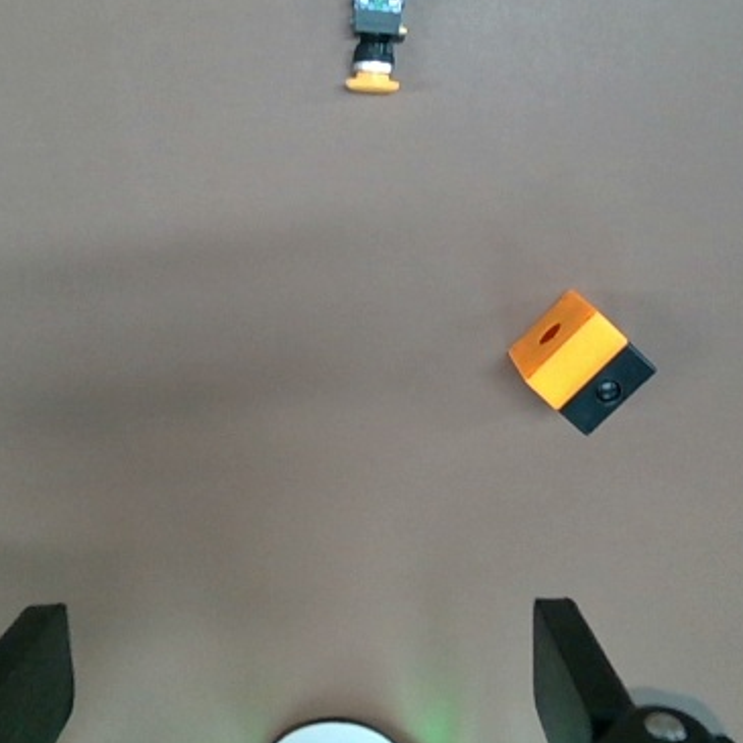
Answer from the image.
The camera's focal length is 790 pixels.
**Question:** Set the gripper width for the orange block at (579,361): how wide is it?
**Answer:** Approximately 8.9 cm.

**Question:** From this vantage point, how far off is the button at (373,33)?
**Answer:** Approximately 55.0 cm.

